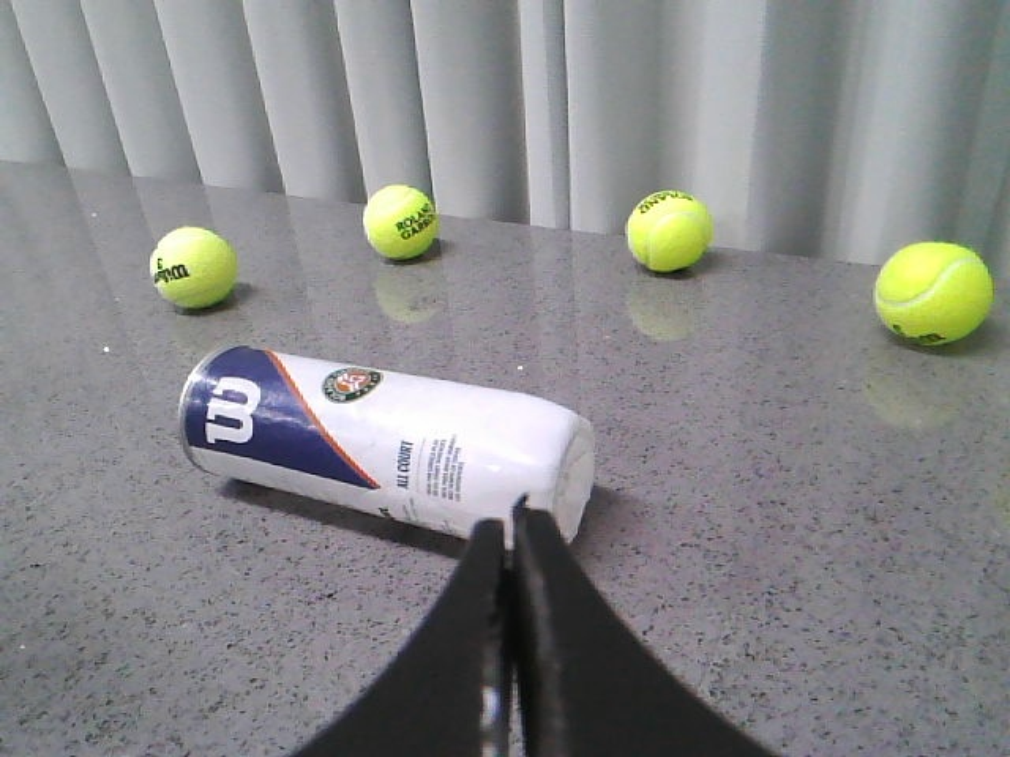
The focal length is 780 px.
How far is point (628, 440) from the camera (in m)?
0.448
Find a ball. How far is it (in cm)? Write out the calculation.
Location: (935, 284)
Opposite edges: (934, 242), (934, 343)
Apparent size = 343 - 242 = 101 px
Physical size ≈ 6.5 cm
Distance = focal length × physical size / apparent size = 780 × 6.5 / 101 = 50.2 cm
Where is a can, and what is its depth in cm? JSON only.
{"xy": [433, 453], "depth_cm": 33.8}
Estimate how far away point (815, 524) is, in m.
0.377
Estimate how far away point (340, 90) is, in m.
0.858
